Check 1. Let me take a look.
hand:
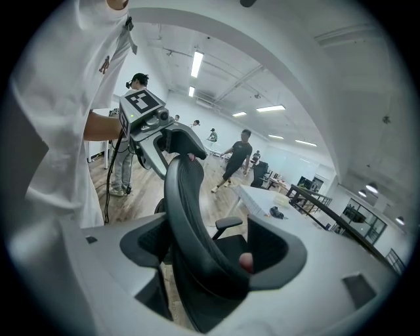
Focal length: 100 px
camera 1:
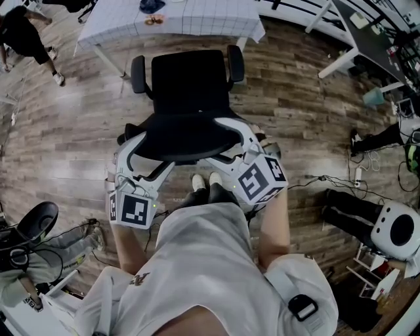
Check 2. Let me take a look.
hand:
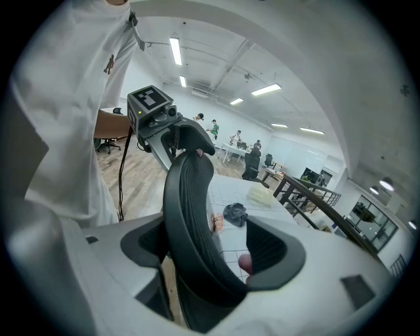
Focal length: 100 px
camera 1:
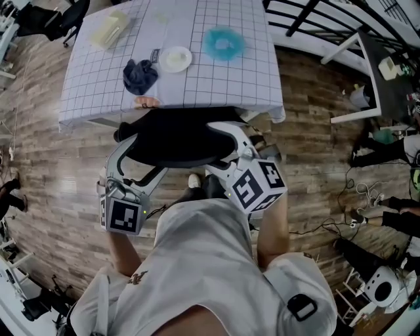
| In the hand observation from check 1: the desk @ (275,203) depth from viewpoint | 104 cm. |
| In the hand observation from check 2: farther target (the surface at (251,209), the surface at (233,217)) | The surface at (251,209). |
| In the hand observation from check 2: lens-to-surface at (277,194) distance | 116 cm. |
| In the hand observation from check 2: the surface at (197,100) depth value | 477 cm. |
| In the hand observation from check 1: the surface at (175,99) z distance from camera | 480 cm. |
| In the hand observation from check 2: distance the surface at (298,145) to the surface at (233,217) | 587 cm. |
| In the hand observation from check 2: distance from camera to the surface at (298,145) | 409 cm. |
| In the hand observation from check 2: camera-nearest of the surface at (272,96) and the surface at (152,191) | The surface at (152,191). |
